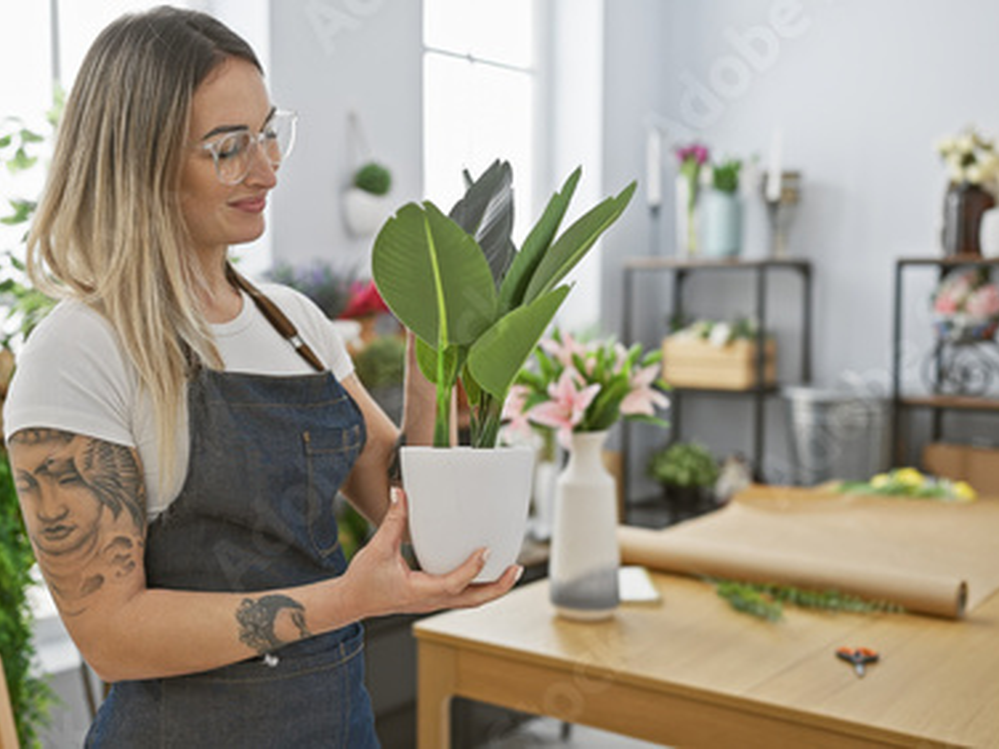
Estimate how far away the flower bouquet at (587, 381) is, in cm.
218.8
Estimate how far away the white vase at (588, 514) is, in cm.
215.8
